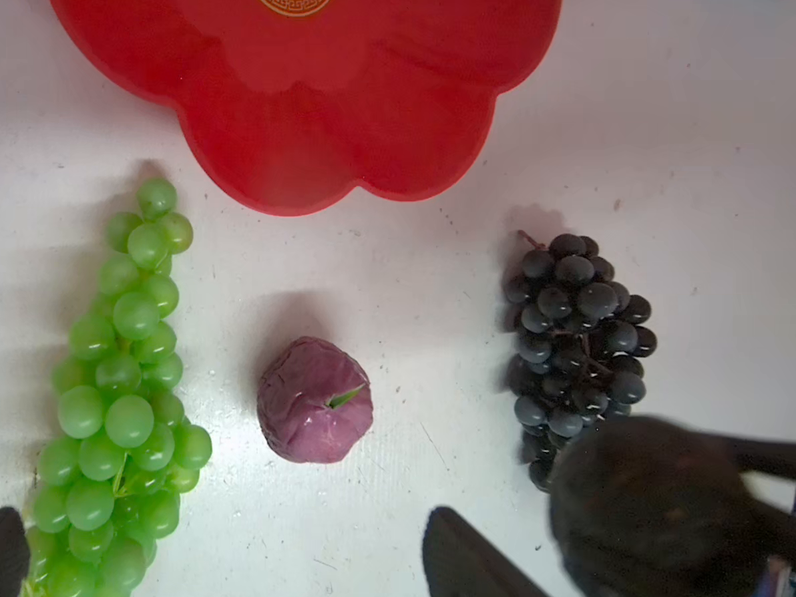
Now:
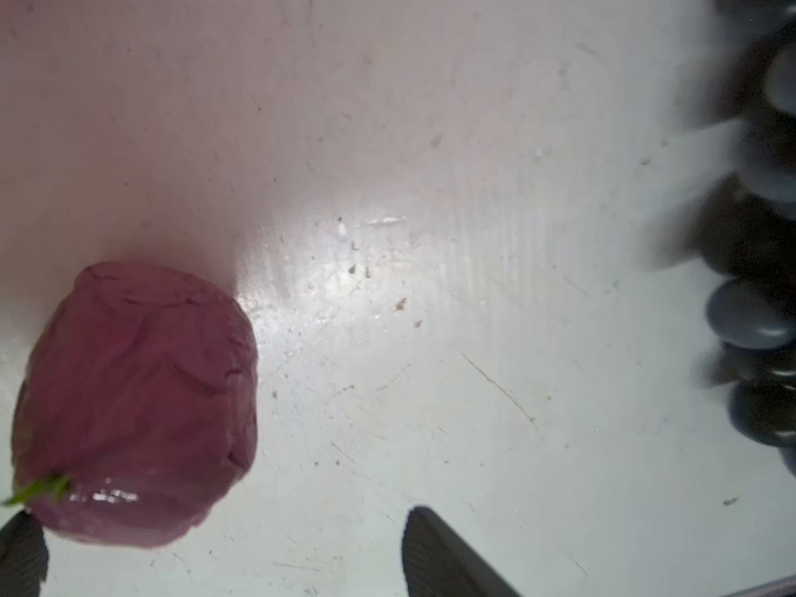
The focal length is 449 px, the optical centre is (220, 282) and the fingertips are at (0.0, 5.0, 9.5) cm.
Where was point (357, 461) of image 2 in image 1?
[368, 483]
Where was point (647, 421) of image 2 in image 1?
[496, 481]
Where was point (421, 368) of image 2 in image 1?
[403, 426]
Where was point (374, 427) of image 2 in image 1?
[379, 459]
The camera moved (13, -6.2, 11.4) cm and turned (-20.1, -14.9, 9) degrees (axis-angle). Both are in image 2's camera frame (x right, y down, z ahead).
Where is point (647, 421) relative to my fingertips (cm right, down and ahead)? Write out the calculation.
In image 1: (496, 481)
Lens distortion: small, but non-square pixels can throw off triangulation
Depth by eye ≈ 16.7 cm
Right of the camera ≈ 15.9 cm
Down from the camera ≈ 4.9 cm
Offset = (right, down, depth) − fingertips = (15.9, 4.9, 16.7) − (0.0, 5.0, 9.5) = (15.9, -0.1, 7.2) cm
Between the fingers? no
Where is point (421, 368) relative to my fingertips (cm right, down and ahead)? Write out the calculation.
In image 1: (403, 426)
Lens distortion: small
Corrected for the turn = (403, 426) rotated by (20.1, 14.9, -9) degrees = (559, 230)
Disparity in x = 559 − 421 = 138 px
Pixels from centre = 559 − 220 = 339 px
Depth = (focal length × move right − pixels from centre × move ahead) ÷ disparity = (449 × 13 − 339 × 11.4) ÷ 138 = (5837 − 3864.6) ÷ 138 = 1972.4 ÷ 138 = 14.3 cm
Right of the camera ≈ 6.4 cm
Down from the camera ≈ 2.5 cm
Offset = (right, down, depth) − fingertips = (6.4, 2.5, 14.3) − (0.0, 5.0, 9.5) = (6.4, -2.5, 4.8) cm
Between the fingers? no
